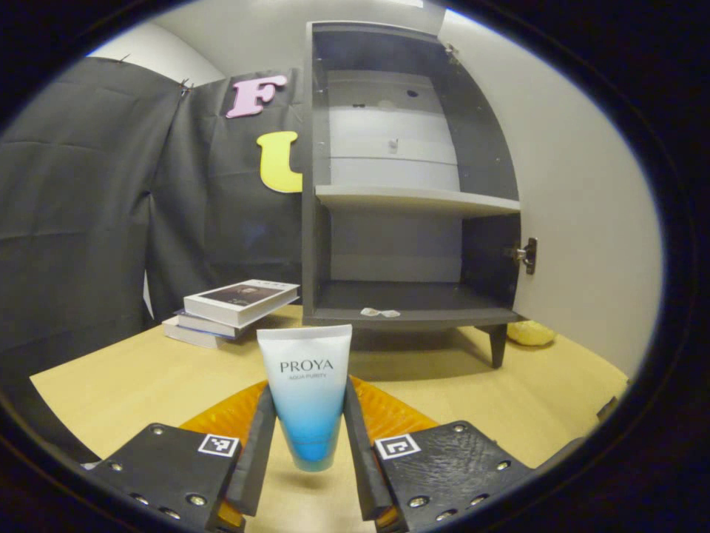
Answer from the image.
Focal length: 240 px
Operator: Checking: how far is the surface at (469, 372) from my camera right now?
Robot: 380 mm.
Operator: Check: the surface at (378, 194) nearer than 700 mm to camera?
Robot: Yes.
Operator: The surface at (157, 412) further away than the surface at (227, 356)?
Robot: No.
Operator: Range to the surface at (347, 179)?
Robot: 626 mm.
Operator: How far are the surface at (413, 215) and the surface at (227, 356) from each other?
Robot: 563 mm.
